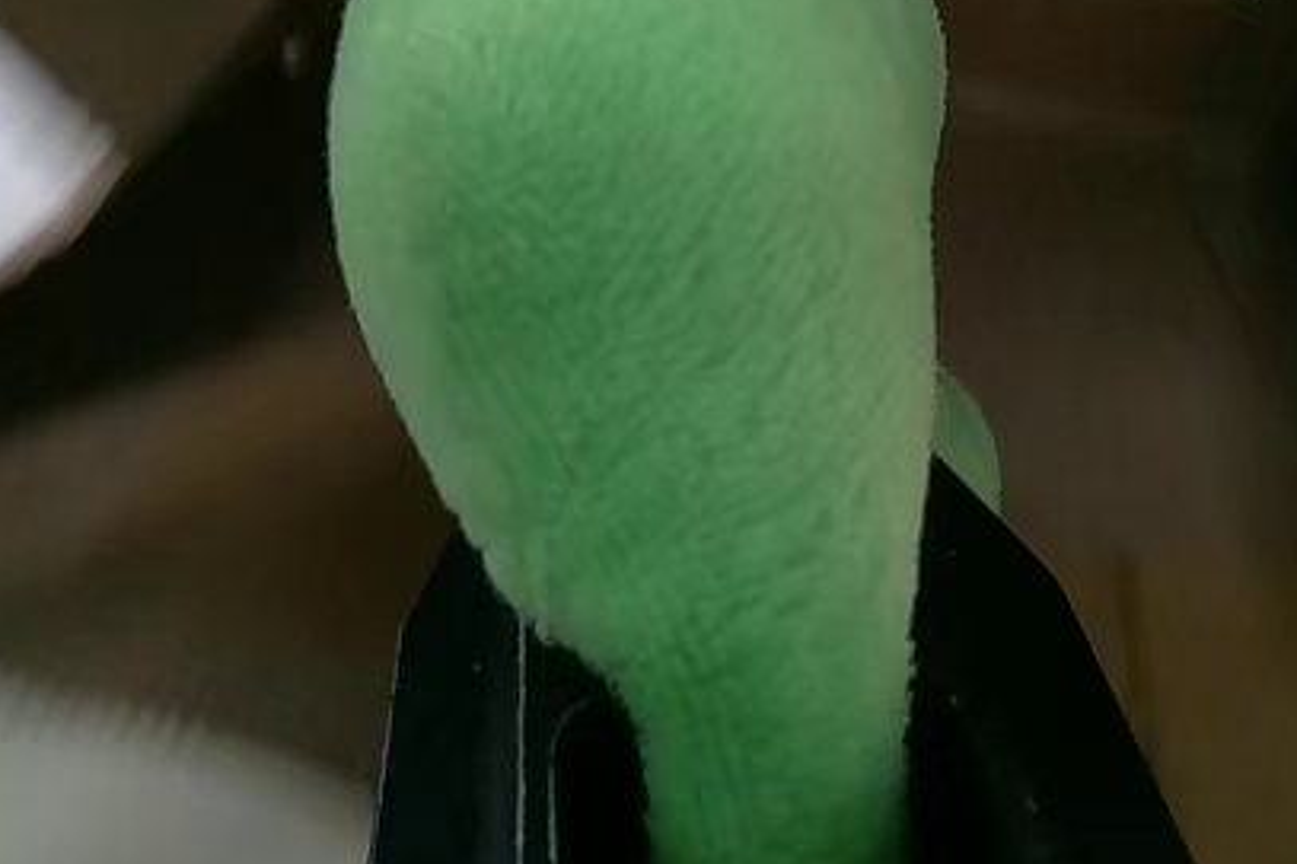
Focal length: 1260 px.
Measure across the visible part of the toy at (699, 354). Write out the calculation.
True span: about 2.6 cm
Opposite edges: (389, 393), (936, 325)
Apparent span = sqrt((936 - 389)^2 + (393 - 325)^2) = 551 px
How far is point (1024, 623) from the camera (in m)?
0.065
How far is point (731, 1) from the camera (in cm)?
5.6
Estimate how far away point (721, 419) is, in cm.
5.5
